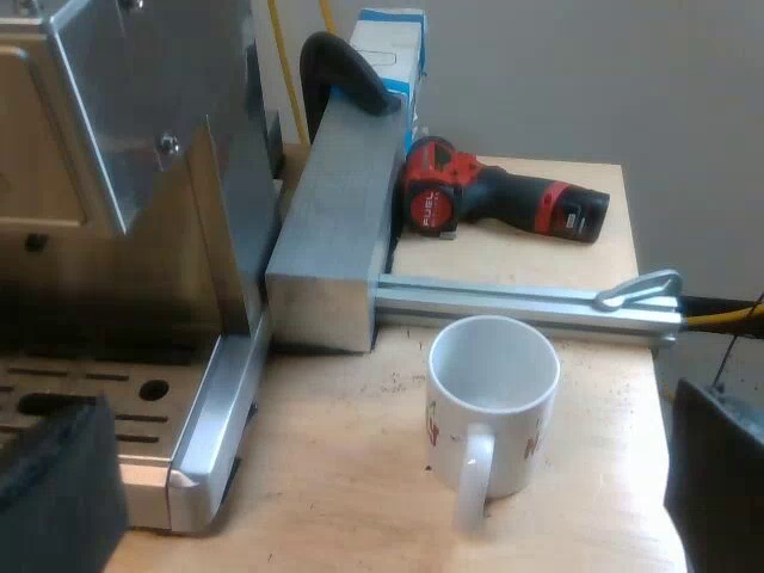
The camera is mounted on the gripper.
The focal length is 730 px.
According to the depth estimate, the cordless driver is 66.4cm from the camera.
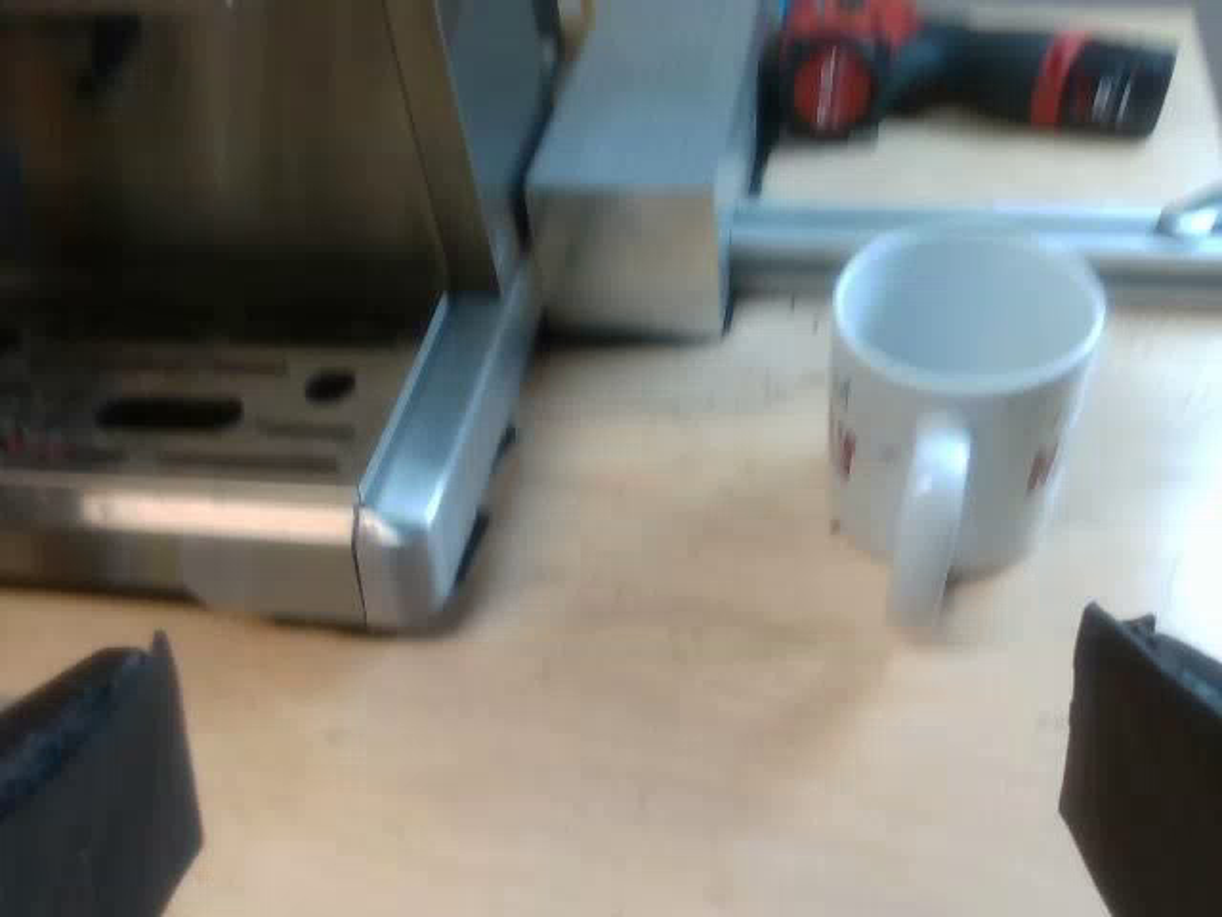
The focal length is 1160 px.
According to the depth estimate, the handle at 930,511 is 33.7cm from the camera.
